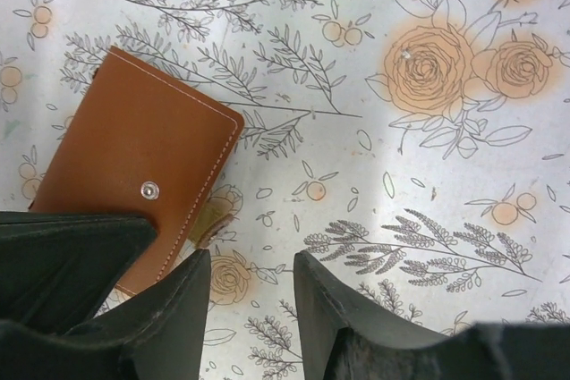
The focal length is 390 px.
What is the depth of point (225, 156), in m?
0.183
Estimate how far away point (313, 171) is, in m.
0.190
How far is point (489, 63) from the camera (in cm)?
17.8
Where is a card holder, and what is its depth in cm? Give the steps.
Location: (137, 163)
Edge pixels: (62, 140), (200, 210)
Span in the image = sqrt((200 - 62)^2 + (210 - 140)^2) = 155 px
Physical span ≈ 7.8 cm
Depth = focal length * physical span / span in the image = 390 * 7.8 / 155 = 19.6 cm
